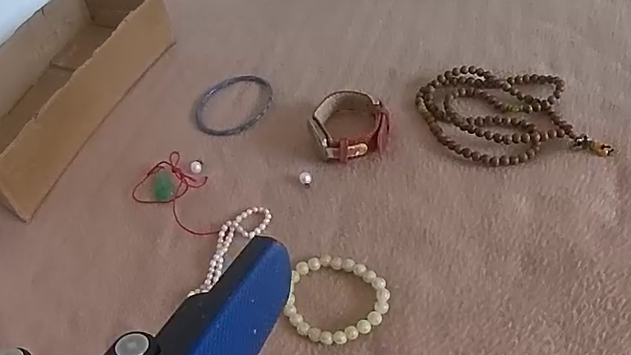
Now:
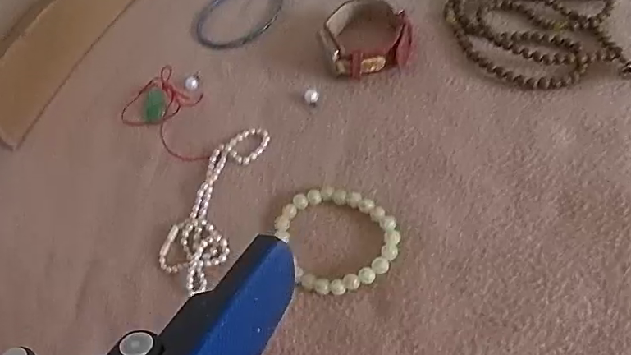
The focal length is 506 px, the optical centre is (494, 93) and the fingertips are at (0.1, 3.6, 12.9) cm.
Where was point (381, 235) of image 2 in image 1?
[373, 294]
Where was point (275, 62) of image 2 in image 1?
[271, 149]
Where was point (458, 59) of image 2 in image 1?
[430, 143]
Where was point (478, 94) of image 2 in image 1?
[449, 173]
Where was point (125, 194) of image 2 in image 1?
[143, 264]
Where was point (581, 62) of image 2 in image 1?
[536, 140]
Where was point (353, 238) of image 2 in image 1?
[350, 297]
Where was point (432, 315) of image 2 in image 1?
out of view
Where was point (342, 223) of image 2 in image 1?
[340, 286]
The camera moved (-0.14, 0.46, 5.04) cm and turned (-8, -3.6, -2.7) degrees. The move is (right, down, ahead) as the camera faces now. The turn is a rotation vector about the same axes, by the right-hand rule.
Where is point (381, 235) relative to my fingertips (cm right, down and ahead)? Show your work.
Match in image 1: (373, 294)
Lens distortion: too large to triangulate
Estimated depth ~ 23.1 cm
Right of the camera ~ -5.4 cm
Down from the camera ~ 6.8 cm
From the fingertips = (right, down, depth) - fingertips = (-5.4, 6.8, 23.1) - (0.1, 3.6, 12.9) = (-5.5, 3.2, 10.2) cm
Between the fingers? no
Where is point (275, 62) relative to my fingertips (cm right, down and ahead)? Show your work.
Match in image 1: (271, 149)
Lens distortion: too large to triangulate
Estimated depth ~ 30.3 cm
Right of the camera ~ -14.1 cm
Down from the camera ~ -1.9 cm
From the fingertips = (right, down, depth) - fingertips = (-14.1, -1.9, 30.3) - (0.1, 3.6, 12.9) = (-14.2, -5.5, 17.4) cm
Between the fingers? no
